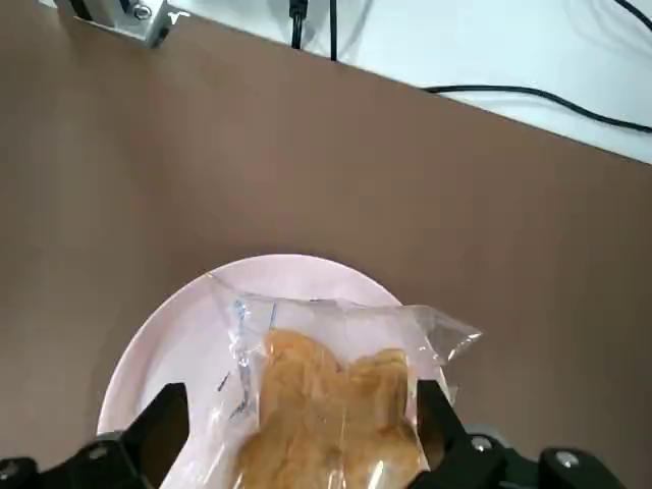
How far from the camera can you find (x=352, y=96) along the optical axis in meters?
0.29

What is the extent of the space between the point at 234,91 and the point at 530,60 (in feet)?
0.83

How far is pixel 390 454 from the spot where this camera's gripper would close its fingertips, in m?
0.06

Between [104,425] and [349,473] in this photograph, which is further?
[104,425]

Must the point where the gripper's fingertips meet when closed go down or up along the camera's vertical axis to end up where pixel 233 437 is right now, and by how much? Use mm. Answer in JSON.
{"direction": "down", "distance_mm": 49}

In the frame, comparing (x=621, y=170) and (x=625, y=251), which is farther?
(x=621, y=170)

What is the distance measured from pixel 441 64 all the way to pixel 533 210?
0.455 ft

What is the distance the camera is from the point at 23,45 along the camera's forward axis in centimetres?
25.9

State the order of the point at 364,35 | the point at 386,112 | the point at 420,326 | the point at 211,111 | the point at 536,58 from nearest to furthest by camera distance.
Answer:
the point at 420,326 → the point at 211,111 → the point at 386,112 → the point at 364,35 → the point at 536,58

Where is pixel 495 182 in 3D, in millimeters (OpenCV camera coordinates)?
(126, -48, 295)

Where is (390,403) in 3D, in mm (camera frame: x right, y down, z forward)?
(29, 72, 178)

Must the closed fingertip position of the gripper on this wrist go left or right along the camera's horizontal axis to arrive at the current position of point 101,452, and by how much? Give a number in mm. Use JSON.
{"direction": "left", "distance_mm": 46}

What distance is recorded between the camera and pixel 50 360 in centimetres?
21.3

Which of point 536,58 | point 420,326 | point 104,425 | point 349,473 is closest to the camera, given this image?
point 349,473

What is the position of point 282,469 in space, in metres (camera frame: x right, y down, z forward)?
(-0.020, 0.100, 0.176)

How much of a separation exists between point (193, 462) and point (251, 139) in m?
0.20

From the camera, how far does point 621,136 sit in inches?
13.15

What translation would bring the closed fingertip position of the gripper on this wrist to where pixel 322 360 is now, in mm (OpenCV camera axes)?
(6, 2, 41)

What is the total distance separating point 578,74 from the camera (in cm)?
34.4

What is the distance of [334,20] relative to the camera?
0.31 metres

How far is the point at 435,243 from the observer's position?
0.27 metres

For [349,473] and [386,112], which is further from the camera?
[386,112]

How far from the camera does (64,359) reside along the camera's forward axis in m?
0.21

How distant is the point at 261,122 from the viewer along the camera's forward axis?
27.4 cm

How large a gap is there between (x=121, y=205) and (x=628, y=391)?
356 millimetres

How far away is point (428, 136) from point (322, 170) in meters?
0.09

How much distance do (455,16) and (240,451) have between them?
1.201 ft
